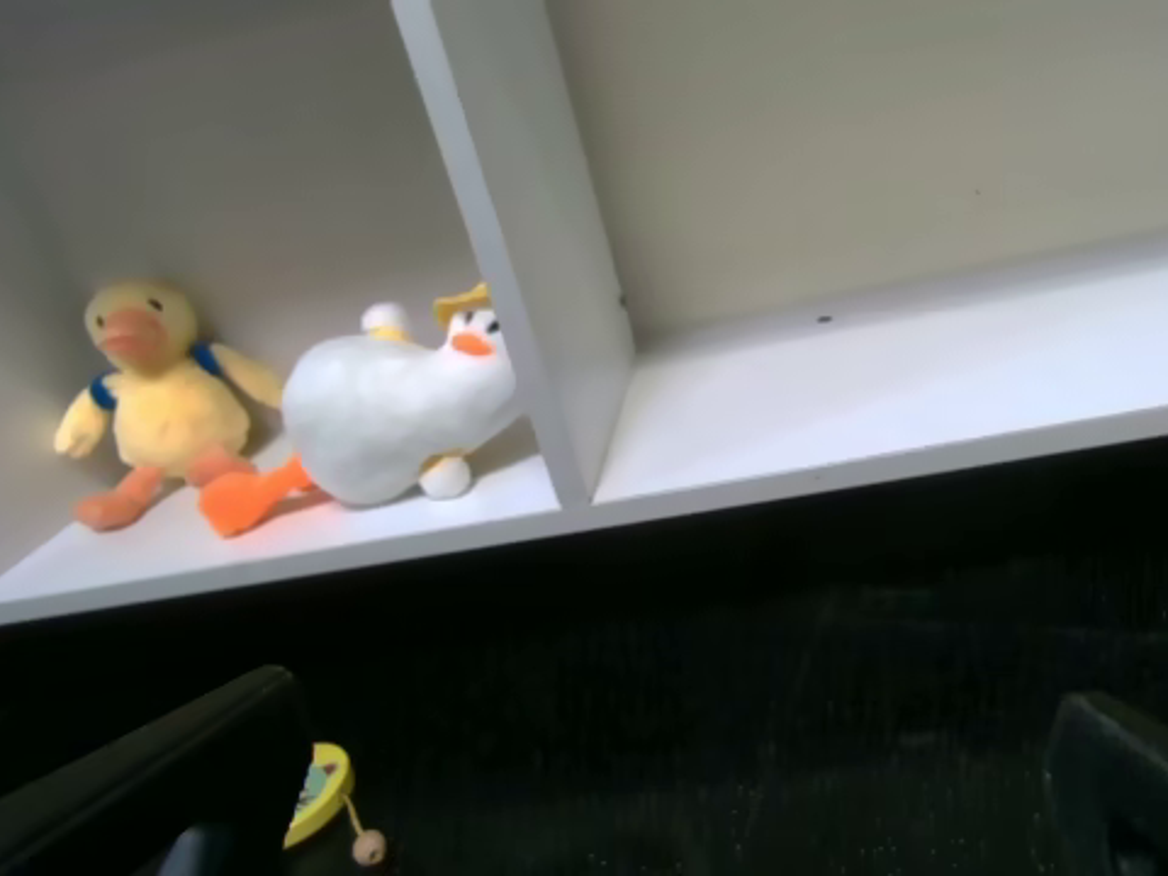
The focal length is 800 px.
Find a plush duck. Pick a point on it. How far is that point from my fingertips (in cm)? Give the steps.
Where the fingertips would meet: pixel (689, 690), depth ≈ 9.9 cm
Plush duck: pixel (173, 412), depth ≈ 42.0 cm
Ahead = object depth - fingertip depth = 42.0 - 9.9 = 32.1 cm
Right of the fingertips ≈ -27.2 cm
Down from the fingertips ≈ -4.8 cm
Total distance = √(ahead² + right² + down²) = √(32.1² + (-27.2)² + (-4.8)²) = 42.3 cm
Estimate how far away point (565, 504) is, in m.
0.324
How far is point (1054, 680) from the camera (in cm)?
30.4
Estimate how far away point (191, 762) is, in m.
0.074
